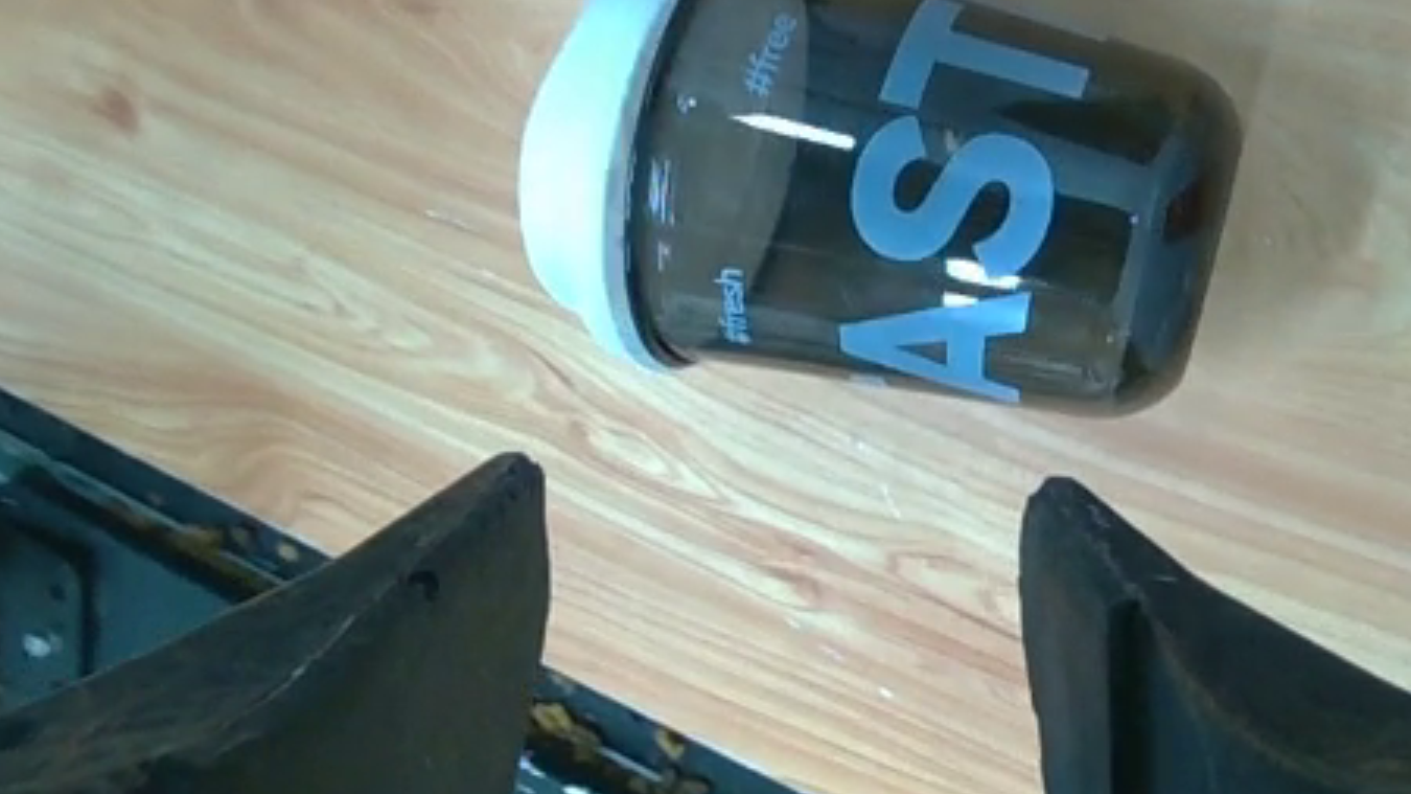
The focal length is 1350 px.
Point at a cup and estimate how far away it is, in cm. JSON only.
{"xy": [879, 183], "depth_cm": 21.8}
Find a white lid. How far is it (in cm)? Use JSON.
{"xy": [575, 183], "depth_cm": 22.6}
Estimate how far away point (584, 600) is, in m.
0.368
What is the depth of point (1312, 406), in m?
0.269
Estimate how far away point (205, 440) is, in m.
0.426
